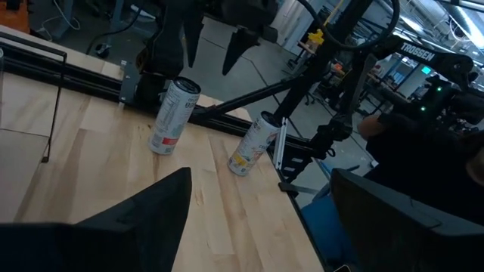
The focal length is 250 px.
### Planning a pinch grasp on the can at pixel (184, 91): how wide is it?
5.3 centimeters

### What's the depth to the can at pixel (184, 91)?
42.9 centimeters

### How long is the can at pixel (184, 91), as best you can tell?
16.5 centimeters

